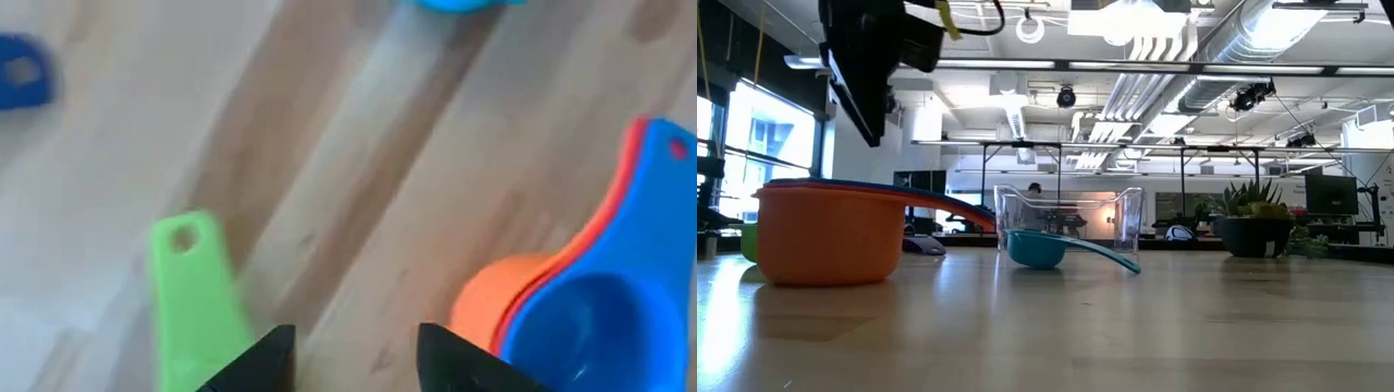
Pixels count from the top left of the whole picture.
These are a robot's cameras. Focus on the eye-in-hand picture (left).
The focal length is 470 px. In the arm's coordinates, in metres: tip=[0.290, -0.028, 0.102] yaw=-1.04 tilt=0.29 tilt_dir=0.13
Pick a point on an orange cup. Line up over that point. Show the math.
Orange cup: pixel (501, 291)
Spot straight below the gripper: (314, 285)
Gap right in the image ≈ 0.073 m
Gap up in the image ≈ 0.001 m
Image right, in the arm's axes = (cos(yaw), sin(yaw)) = (cos(-1.04), sin(-1.04)) = (0.506, -0.862)
Image up, in the arm's axes = (-sin(yaw), cos(yaw)) = (0.862, 0.506)
Move = gap right × image right + gap up × image up = 0.073 × (0.506, -0.862) + 0.001 × (0.862, 0.506) = (0.038, -0.062) m
Target = tip + move = (0.290, -0.028) + (0.038, -0.062) = (0.328, -0.090) m
Distance to move = √(0.038² + (-0.062)²) = 0.073 m
Lined up before moving (within 0.02 m)? 0.073 ≥ 0.02, so no
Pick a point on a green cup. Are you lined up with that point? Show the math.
Green cup: pixel (193, 291)
Spot straight below the gripper: (314, 285)
Gap right in the image ≈ -0.052 m
Gap up in the image ≈ 0.002 m
Image right, in the arm's axes = (cos(yaw), sin(yaw)) = (cos(-1.04), sin(-1.04)) = (0.506, -0.862)
Image up, in the arm's axes = (-sin(yaw), cos(yaw)) = (0.862, 0.506)
Move = gap right × image right + gap up × image up = -0.052 × (0.506, -0.862) + 0.002 × (0.862, 0.506) = (-0.025, 0.046) m
Target = tip + move = (0.290, -0.028) + (-0.025, 0.046) = (0.265, 0.018) m
Distance to move = √((-0.025)² + 0.046²) = 0.052 m
Lined up (within 0.02 m)? 0.052 ≥ 0.02, so no
